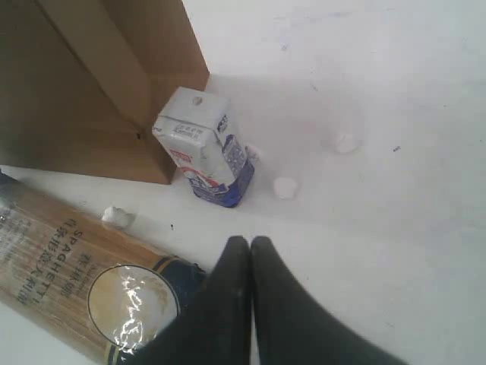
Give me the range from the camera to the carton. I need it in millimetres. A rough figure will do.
Roughly 246 mm from the viewpoint.
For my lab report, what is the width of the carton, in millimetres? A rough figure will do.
54 mm, roughly.
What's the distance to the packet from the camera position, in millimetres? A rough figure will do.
295 mm from the camera.
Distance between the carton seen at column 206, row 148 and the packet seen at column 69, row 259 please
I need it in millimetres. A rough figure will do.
About 148 mm apart.
